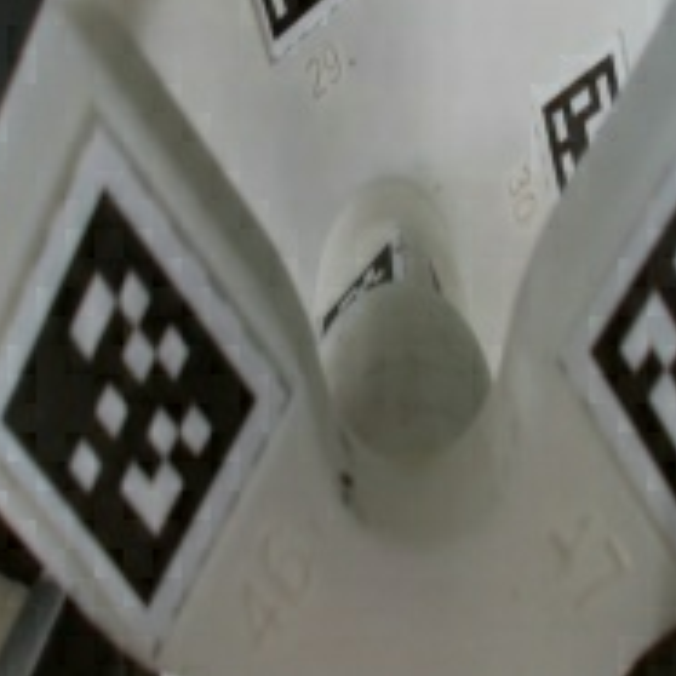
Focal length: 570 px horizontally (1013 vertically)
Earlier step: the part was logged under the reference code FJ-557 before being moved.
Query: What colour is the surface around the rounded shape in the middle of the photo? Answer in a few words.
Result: White or pale grey.
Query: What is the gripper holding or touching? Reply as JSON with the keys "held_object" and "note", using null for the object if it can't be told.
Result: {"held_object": null, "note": "No gripper contact can be clearly made out in this view."}
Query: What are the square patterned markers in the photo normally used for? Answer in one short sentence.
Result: They let a camera identify and track the position of the thing they are attached to.
Query: Tell me the distance from the viewpoint to the spot at column 387, row 38. Report lengths in inches. No need to be exact.
Result: 6 inches
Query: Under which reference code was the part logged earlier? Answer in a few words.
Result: FJ-557
